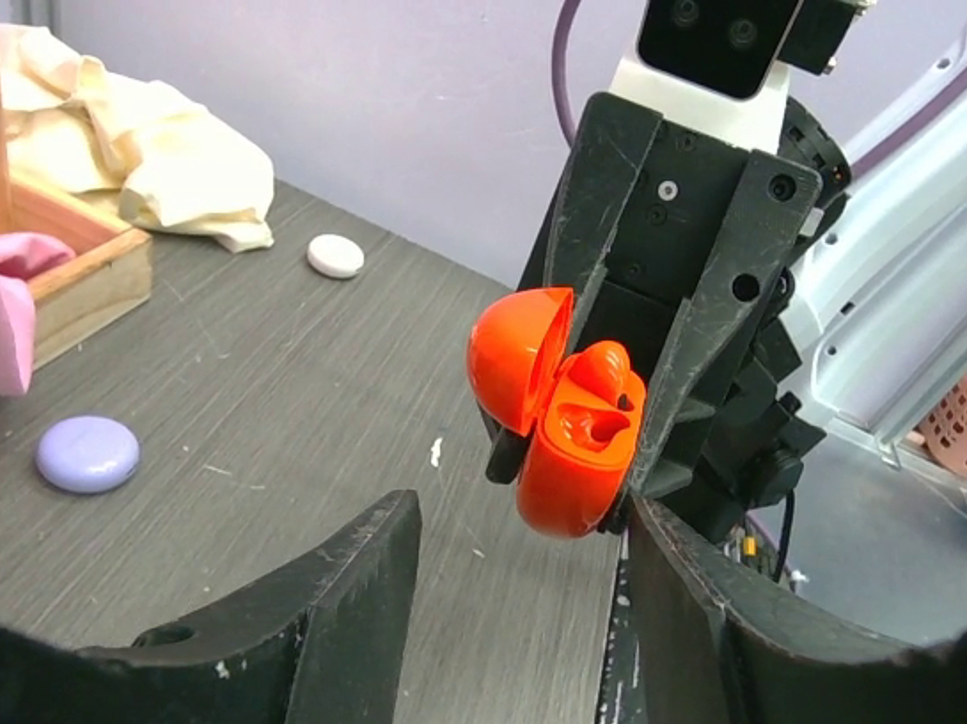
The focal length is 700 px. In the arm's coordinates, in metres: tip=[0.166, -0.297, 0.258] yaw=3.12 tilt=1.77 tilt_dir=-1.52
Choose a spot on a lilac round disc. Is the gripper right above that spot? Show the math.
Lilac round disc: at (87, 453)
Going straight down, the gripper lands at: (520, 507)
Gap right in the picture: about -0.177 m
Gap up in the picture: about 0.178 m
Picture right, in the arm's axes = (cos(yaw), sin(yaw)) = (cos(3.12), sin(3.12)) = (-1.000, 0.022)
Picture up, in the arm's axes = (-sin(yaw), cos(yaw)) = (-0.022, -1.000)
Move = gap right * picture right + gap up * picture up = -0.177 * (-1.000, 0.022) + 0.178 * (-0.022, -1.000) = (0.173, -0.182) m
Goal = tip + move = (0.166, -0.297) + (0.173, -0.182) = (0.339, -0.479) m
Distance to move = sqrt(0.173^2 + (-0.182)^2) = 0.251 m
Lined up (within 0.02 m)? 0.251 >= 0.02, so no
